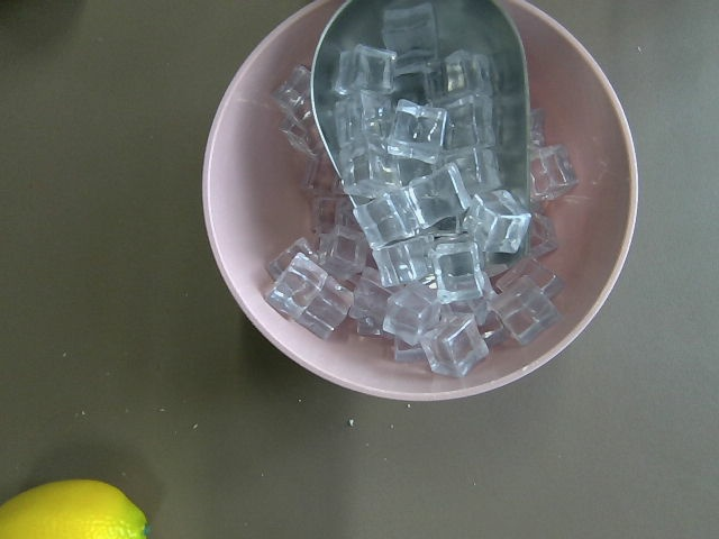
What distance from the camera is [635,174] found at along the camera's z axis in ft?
0.787

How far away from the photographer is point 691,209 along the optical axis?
338 millimetres

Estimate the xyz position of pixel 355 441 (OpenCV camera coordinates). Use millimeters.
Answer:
(-3, 111, 332)

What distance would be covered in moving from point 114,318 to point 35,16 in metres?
0.223

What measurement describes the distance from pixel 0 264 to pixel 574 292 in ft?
1.187

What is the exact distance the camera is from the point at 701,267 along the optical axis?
1.095 ft

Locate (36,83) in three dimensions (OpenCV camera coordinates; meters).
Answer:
(-0.226, -0.128, 0.361)

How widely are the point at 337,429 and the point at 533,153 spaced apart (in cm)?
20.6

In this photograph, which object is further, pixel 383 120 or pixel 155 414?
pixel 155 414

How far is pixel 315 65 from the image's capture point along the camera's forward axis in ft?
0.810

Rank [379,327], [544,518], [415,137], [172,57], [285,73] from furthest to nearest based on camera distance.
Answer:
[172,57] → [544,518] → [379,327] → [285,73] → [415,137]

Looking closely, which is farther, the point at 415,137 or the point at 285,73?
the point at 285,73

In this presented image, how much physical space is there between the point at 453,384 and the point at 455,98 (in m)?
0.138

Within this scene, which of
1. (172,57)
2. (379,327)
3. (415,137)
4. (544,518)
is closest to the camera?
(415,137)

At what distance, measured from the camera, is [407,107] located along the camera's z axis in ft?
0.812

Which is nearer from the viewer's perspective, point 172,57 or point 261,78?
point 261,78

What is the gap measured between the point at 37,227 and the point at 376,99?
25.2 centimetres

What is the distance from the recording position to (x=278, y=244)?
304 millimetres

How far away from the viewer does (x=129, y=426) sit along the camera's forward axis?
1.107 ft

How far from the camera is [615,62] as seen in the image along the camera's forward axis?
0.348 m

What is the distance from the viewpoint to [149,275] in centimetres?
34.6

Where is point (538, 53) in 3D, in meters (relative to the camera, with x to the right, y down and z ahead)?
(0.091, -0.110, 0.267)

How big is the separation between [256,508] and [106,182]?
0.779ft
